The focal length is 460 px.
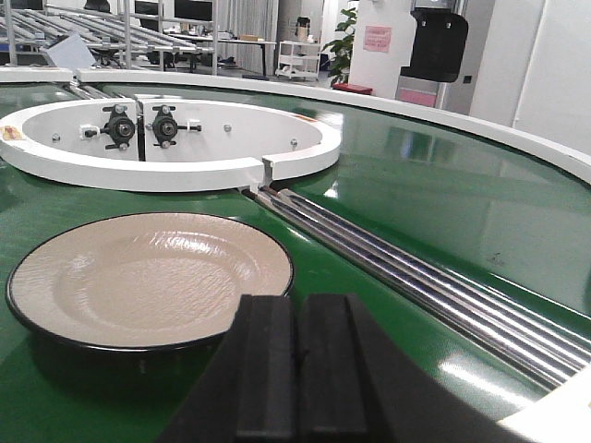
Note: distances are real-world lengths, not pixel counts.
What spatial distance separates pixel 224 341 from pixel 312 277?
0.38 meters

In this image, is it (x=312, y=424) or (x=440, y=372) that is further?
(x=440, y=372)

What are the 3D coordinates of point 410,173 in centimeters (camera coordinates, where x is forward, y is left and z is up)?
(85.6, -21.8, 6.6)

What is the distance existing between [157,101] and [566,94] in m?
2.56

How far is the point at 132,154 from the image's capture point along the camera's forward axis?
109.3 cm

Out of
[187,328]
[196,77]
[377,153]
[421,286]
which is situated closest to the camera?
[187,328]

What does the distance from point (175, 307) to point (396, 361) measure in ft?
1.00

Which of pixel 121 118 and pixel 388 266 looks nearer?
pixel 388 266

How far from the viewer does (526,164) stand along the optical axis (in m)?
0.99

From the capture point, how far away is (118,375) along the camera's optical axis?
1.061 feet

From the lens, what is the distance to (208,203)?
0.63 metres

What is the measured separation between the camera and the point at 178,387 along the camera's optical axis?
31.8 cm

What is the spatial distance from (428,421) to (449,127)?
1323 millimetres

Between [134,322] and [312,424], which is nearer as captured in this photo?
[312,424]

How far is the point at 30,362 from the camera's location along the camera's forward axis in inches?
12.91

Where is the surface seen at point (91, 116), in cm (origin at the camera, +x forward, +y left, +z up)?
(100.1, 43.7, 20.2)

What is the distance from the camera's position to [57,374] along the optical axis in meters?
0.32

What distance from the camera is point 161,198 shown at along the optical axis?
629mm

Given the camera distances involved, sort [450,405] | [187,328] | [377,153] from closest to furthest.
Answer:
[450,405] < [187,328] < [377,153]

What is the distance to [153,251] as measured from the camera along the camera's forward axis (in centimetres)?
43.9

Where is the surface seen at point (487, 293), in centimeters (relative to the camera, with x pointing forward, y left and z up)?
(47.2, -19.8, -8.7)

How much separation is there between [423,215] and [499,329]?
0.27 meters

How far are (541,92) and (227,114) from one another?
2411 millimetres
